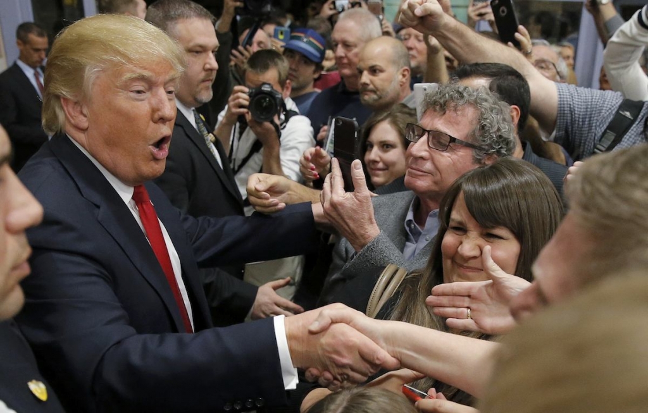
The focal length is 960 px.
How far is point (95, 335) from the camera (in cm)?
134.2
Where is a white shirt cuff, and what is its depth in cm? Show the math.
Position in the image: (285, 355)
Edge pixels: (277, 315), (292, 389)
Apparent span = sqrt((292 - 277)^2 + (389 - 315)^2) = 76 px
Real span: about 10.7 cm
Distance = focal length * real span / apparent span = 960 * 10.7 / 76 = 135.2 cm
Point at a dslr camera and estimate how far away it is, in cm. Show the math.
Position in the image: (265, 103)
Edge pixels: (262, 83), (267, 121)
Apparent span = sqrt((267 - 262)^2 + (121 - 83)^2) = 38 px
Real span: about 9.0 cm
Distance = focal length * real span / apparent span = 960 * 9.0 / 38 = 227.4 cm
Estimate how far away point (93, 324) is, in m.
1.346
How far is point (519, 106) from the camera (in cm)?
191.3
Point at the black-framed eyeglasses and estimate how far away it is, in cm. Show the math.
Position in the image: (435, 138)
Edge pixels: (405, 131), (485, 150)
Apparent span = sqrt((485 - 405)^2 + (150 - 131)^2) = 82 px
Real span: about 15.3 cm
Distance = focal length * real span / apparent span = 960 * 15.3 / 82 = 179.1 cm
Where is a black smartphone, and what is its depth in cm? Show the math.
Position in the image: (345, 147)
Edge pixels: (343, 117), (348, 191)
Apparent span = sqrt((348 - 343)^2 + (191 - 117)^2) = 74 px
Real span: about 13.9 cm
Distance = focal length * real span / apparent span = 960 * 13.9 / 74 = 180.3 cm
